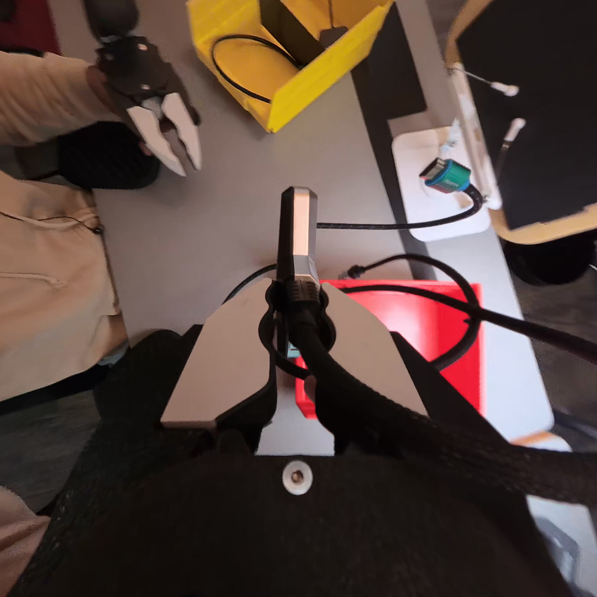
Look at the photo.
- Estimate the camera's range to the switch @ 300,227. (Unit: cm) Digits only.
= 12.8
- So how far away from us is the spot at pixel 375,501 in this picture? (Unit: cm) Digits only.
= 4.6
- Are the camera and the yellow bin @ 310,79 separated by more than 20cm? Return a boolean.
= true
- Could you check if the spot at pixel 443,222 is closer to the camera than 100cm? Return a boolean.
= true
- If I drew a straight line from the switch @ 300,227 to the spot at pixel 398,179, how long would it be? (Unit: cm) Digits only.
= 48.5
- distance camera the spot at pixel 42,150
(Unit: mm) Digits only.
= 529
